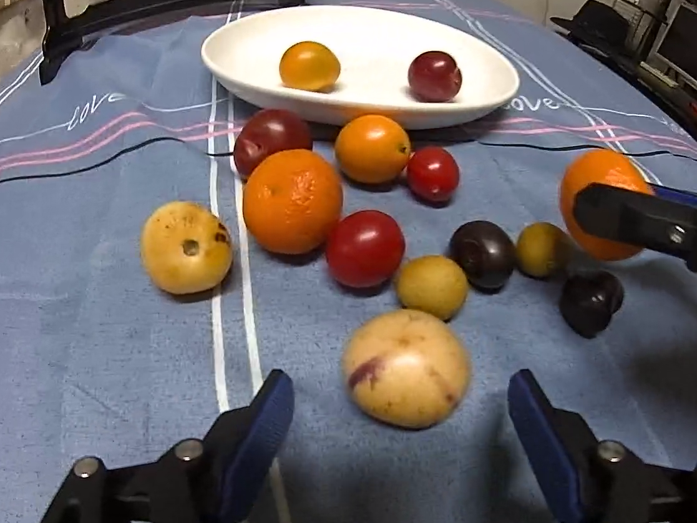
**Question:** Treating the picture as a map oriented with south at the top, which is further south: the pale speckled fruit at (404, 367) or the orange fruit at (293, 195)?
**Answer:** The orange fruit.

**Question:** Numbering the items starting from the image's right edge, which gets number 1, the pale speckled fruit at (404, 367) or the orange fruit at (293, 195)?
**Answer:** The pale speckled fruit.

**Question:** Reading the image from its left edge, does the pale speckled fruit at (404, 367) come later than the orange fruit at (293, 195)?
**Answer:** Yes.

